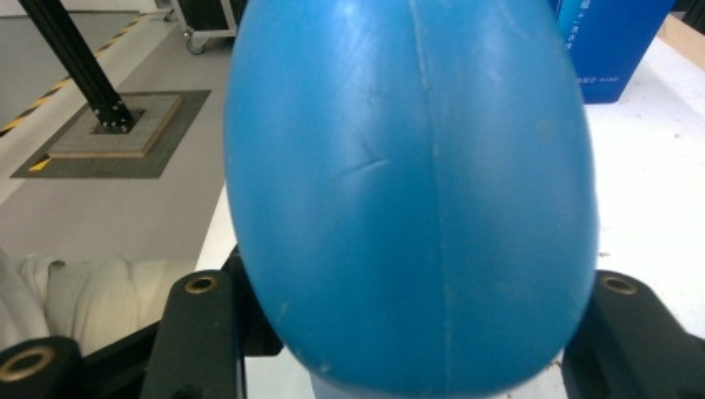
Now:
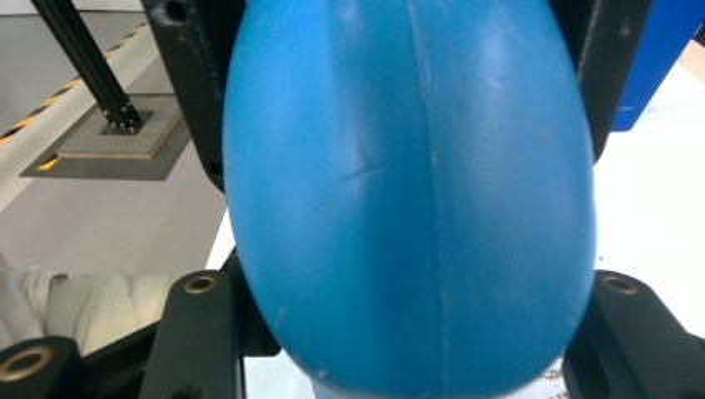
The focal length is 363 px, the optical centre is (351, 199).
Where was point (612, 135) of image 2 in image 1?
[594, 108]
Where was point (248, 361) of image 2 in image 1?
hidden
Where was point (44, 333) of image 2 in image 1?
[45, 317]
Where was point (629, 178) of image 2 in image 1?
[614, 148]
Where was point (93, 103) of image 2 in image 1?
[84, 103]
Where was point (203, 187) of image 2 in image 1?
[198, 183]
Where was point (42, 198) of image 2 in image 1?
[34, 199]
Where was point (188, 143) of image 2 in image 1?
[181, 141]
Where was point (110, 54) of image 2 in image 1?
[100, 53]
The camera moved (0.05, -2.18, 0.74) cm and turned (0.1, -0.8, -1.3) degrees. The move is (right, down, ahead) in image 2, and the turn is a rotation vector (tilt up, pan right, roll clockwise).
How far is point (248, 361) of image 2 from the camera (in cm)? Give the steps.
Match in image 1: hidden, so can't triangulate
Estimated depth ≈ 22.4 cm
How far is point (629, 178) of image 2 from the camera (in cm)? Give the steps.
Match in image 1: (614, 148)
Lens distortion: small
With the camera's turn undone = (614, 148) rotated by (-0.1, 0.8, 1.3) degrees = (623, 154)
Parallax in y = 154 - 178 = -24 px
Pixels from centre = 154 - 199 = -45 px
Depth = (focal length · move down - pixels from centre · move ahead) / parallax = (363 · (-2.18) - (-45) · 0.74) / (-24) = (-791.34 - (-33.3)) / (-24) = -758.04 / (-24) = 31.6 cm
